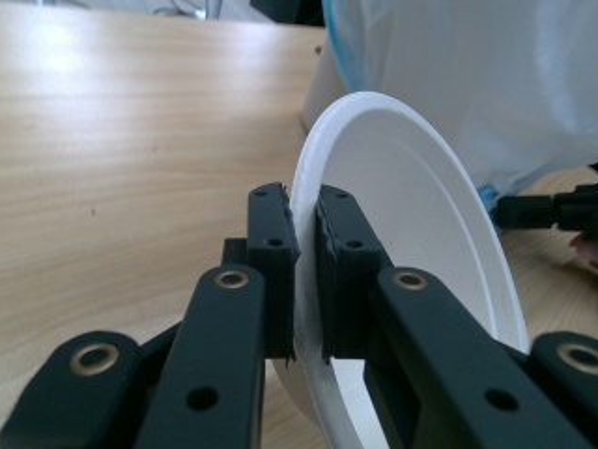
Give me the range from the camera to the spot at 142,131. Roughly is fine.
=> approx. 304 mm
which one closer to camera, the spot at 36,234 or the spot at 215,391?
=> the spot at 215,391
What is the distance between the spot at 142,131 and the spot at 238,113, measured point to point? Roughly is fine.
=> approx. 97 mm
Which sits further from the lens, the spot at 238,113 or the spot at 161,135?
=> the spot at 238,113
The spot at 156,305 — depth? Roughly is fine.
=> approx. 211 mm
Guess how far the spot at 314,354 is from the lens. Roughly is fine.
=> approx. 92 mm
